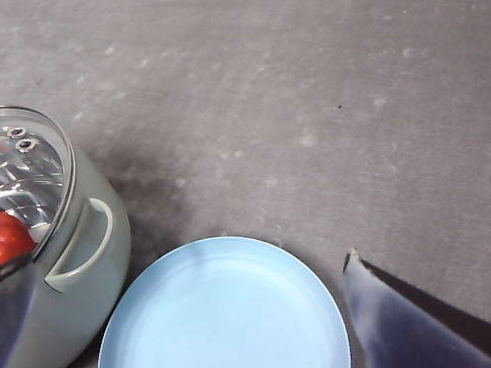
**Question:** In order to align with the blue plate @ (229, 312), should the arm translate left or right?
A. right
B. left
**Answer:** A

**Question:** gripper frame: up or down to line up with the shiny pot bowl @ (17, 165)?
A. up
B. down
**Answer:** B

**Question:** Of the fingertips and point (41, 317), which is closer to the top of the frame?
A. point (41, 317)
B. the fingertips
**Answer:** B

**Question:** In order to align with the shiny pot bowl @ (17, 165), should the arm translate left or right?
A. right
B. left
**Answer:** B

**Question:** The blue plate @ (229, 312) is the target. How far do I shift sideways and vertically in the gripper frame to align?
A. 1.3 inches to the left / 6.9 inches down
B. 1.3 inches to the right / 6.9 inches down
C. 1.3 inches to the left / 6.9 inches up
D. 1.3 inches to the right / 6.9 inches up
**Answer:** B

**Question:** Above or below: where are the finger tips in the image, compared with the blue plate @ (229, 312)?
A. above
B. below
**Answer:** A

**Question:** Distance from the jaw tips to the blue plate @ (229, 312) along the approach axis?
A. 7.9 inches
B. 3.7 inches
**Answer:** A

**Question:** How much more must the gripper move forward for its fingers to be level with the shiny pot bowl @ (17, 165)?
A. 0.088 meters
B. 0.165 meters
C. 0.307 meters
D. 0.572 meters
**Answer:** C

